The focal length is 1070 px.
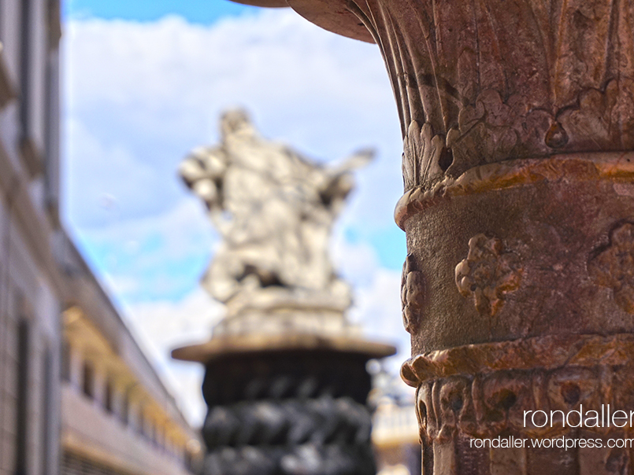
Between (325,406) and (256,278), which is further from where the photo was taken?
(256,278)

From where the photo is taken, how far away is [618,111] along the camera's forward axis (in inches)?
61.4

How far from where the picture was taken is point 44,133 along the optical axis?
47.4ft

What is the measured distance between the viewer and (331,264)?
820cm

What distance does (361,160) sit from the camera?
8728mm

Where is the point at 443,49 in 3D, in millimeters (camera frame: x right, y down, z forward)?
(196, -292, 1649)

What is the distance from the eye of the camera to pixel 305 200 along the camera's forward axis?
8656mm

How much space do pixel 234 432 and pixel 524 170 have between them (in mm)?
4608

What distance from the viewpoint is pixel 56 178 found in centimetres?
1505

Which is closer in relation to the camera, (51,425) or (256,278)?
(256,278)

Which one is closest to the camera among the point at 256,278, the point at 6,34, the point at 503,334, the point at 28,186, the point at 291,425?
the point at 503,334

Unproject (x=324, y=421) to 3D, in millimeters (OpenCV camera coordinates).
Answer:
(44, 1028, 5930)

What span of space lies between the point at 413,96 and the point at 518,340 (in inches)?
18.0

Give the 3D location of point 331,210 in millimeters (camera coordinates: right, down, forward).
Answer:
(122, -222, 8719)

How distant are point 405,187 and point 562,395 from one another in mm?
484

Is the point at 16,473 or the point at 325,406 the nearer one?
the point at 325,406

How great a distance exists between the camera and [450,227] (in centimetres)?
163

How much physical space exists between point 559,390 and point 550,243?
0.68 feet

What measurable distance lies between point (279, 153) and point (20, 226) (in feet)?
13.9

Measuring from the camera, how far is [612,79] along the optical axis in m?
1.57

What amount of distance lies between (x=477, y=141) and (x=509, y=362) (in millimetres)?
346

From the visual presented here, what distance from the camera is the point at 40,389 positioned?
13185mm

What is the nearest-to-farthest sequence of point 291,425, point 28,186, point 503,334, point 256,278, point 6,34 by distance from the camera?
point 503,334 < point 291,425 < point 256,278 < point 6,34 < point 28,186
